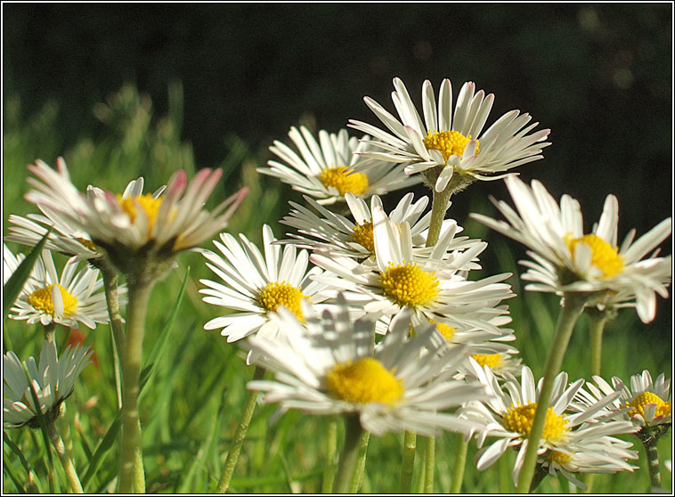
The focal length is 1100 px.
Tell me how far into the scene the yellow disc floret @ (364, 382) sits, measured from the camera. Measure in cm. Answer in a sentence. Answer: Its depth is about 9.8 cm.
what length is the daisy flower @ (363, 372)
Measure in cm. Tell me briefly. Answer: 2.2 cm end to end.
